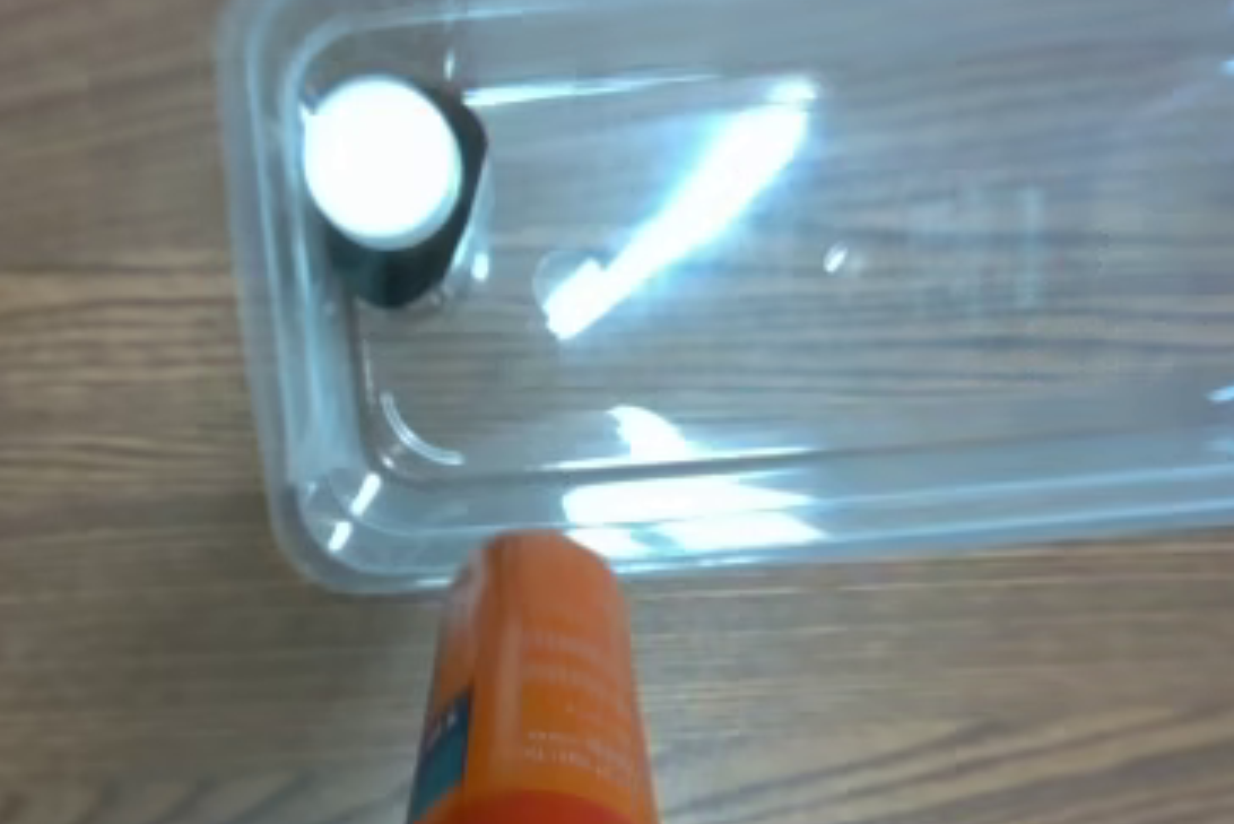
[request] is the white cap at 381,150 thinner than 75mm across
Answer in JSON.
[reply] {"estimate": true}
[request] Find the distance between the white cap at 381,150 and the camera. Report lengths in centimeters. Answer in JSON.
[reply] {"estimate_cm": 20.9}
